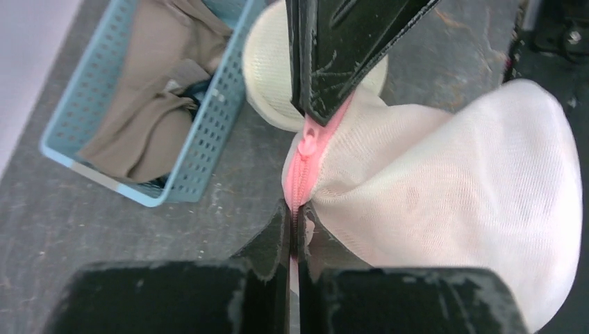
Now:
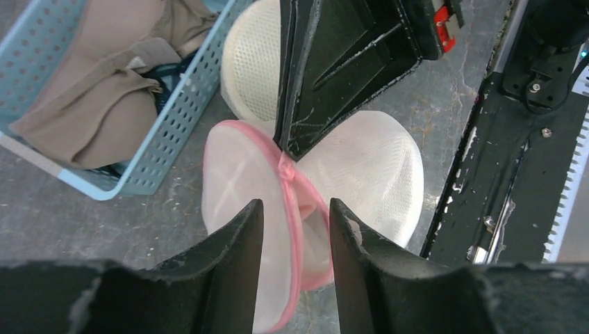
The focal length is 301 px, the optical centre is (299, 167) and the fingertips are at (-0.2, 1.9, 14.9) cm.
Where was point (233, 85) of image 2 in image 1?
[255, 88]
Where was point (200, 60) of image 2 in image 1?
[223, 71]
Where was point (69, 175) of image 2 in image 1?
[125, 188]
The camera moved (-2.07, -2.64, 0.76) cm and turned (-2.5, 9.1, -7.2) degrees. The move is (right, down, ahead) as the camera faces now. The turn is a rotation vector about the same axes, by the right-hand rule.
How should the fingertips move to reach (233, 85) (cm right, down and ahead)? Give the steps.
Match in image 1: (255, 88)
Lens distortion: small
Corrected for the turn = (255, 88) rotated by (2.5, -9.1, 7.2) degrees = (216, 63)
Disparity in y = 63 - 85 = -22 px
Pixels from centre = 63 - 167 = -104 px
Depth = (focal length * move down - pixels from centre * move ahead) / disparity = (301 * (-2.64) - (-104) * 0.76) / (-22) = (-794.64 - (-79.04)) / (-22) = -715.6 / (-22) = 32.5 cm
Right of the camera ≈ -7.2 cm
Down from the camera ≈ -9.0 cm
Offset = (right, down, depth) - fingertips = (-7.2, -9.0, 32.5) - (-0.2, 1.9, 14.9) = (-7.0, -10.9, 17.6) cm
Would the fingertips close on that exact spot? no
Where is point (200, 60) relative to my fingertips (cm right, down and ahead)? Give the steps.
Match in image 1: (223, 71)
Lens distortion: small, but the point shifts too little to triangulate reliably
Estimated depth ≈ 32.3 cm
Right of the camera = (x - centre x) * depth / focal length = (200 - 299) * 32.3 / 301 = -10.6 cm
Down from the camera = (y - centre y) * depth / focal length = (60 - 167) * 32.3 / 301 = -11.5 cm
Offset = (right, down, depth) - fingertips = (-10.6, -11.5, 32.3) - (-0.2, 1.9, 14.9) = (-10.4, -13.4, 17.4) cm
Would the fingertips close on that exact spot? no
